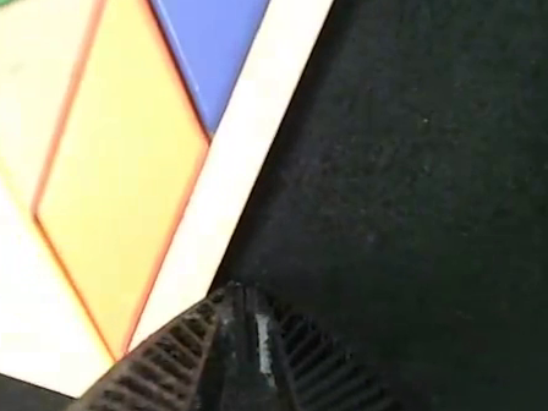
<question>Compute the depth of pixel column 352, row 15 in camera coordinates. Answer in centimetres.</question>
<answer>Around 10.7 centimetres</answer>
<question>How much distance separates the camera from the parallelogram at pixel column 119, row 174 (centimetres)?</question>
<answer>Around 11.6 centimetres</answer>
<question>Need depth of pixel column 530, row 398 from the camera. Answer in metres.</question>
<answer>Around 0.131 metres</answer>
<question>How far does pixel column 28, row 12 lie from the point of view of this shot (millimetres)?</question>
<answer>Around 108 millimetres</answer>
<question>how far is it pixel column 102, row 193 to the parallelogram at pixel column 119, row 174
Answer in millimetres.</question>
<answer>Around 6 millimetres</answer>
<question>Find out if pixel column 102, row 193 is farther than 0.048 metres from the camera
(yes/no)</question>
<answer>Yes</answer>
